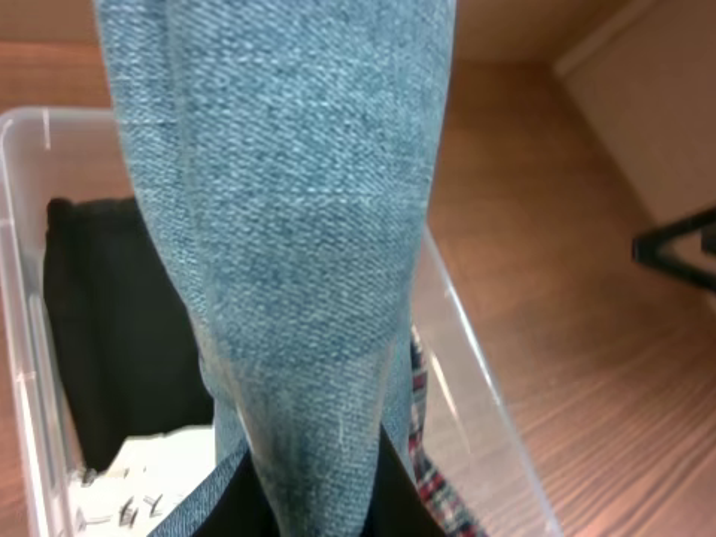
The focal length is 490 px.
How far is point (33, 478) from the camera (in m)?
0.206
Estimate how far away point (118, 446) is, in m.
0.288
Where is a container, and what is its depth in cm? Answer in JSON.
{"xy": [51, 146], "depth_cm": 29.2}
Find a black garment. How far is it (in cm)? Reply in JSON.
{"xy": [124, 342], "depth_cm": 31.1}
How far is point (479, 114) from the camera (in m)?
0.718
